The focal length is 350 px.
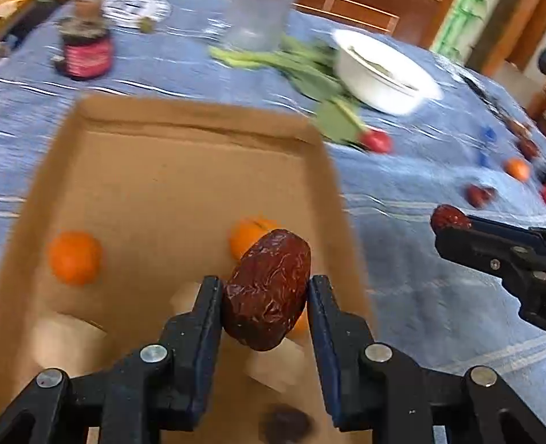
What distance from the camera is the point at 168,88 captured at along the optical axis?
327 mm

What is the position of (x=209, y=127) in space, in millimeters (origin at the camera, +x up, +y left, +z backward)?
(78, 53, -281)

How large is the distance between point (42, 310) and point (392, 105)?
1.284 ft

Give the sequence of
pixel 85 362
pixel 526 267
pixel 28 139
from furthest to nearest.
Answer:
pixel 28 139, pixel 85 362, pixel 526 267

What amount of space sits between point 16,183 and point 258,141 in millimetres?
205

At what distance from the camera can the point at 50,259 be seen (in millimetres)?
174

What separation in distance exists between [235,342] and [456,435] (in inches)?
5.91

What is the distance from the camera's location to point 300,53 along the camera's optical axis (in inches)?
16.13

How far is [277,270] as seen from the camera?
4.56 inches

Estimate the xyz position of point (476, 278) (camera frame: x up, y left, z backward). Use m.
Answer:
(-0.055, -0.185, -0.281)

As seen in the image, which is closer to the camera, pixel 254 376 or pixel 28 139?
pixel 254 376

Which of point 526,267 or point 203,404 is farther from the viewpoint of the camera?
point 526,267

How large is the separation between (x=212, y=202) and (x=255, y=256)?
0.142 m

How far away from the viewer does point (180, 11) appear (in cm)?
43.6

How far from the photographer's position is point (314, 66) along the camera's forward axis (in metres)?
0.404

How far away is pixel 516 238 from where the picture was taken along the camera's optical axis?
15.7 centimetres

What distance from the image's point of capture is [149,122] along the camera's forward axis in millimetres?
268

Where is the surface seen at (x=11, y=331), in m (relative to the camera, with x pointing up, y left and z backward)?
(-0.065, 0.145, -0.150)

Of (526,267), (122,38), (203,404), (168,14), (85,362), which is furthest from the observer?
(168,14)

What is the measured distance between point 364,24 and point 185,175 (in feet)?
2.805

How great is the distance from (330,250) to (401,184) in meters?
0.131

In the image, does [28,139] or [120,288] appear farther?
[28,139]

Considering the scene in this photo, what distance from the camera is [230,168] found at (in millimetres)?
280
